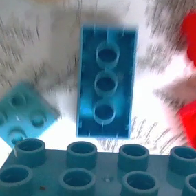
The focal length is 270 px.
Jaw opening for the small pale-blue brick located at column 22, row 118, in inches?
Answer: 1.3 in
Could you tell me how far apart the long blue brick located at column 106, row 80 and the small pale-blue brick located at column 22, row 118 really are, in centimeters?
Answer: 5.3 cm
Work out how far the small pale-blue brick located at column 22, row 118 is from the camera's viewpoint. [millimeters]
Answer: 155 mm
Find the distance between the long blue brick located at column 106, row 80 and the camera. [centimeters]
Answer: 15.3 cm
